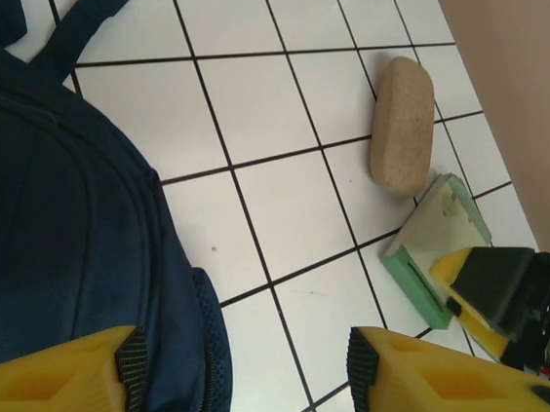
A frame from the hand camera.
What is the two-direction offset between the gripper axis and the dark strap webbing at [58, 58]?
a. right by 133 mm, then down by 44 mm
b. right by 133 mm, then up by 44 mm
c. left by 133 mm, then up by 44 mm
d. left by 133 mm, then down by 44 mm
c. left by 133 mm, then up by 44 mm
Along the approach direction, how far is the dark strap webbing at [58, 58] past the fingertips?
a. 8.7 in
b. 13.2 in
a. 8.7 in
